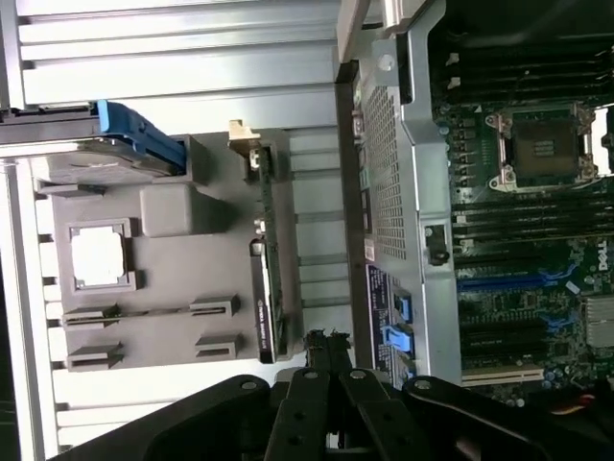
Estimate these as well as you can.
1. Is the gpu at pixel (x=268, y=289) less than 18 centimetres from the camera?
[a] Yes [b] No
b
